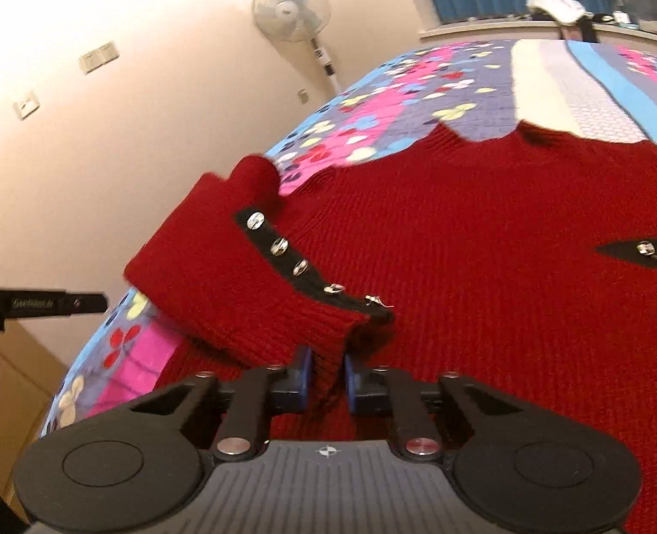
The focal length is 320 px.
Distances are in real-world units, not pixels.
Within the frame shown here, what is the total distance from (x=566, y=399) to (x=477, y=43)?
52.19 inches

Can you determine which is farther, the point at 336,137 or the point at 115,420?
the point at 336,137

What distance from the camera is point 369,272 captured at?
0.690ft

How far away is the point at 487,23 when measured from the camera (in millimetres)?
1248

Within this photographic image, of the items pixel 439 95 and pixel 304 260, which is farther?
pixel 439 95

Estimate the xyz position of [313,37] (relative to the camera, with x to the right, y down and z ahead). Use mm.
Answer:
(-86, -1307, 1481)

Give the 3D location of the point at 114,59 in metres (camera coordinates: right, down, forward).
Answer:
(-0.854, -0.843, 0.864)

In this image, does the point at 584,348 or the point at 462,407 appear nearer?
the point at 462,407

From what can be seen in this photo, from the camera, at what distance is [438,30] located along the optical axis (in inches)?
54.56

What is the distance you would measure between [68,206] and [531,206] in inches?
50.10

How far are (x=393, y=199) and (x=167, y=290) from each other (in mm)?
197

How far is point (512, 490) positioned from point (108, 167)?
1335mm

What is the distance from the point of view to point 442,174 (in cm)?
26.3

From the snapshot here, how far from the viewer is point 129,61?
3.032 ft

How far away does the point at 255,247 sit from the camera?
9.53 inches

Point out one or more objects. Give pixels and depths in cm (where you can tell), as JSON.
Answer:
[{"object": "red knit sweater", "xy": [481, 247], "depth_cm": 18.8}, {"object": "cardboard box", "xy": [20, 397]}]

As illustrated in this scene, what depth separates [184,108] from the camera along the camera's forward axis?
3.927 ft

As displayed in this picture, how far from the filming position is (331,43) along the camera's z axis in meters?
1.620
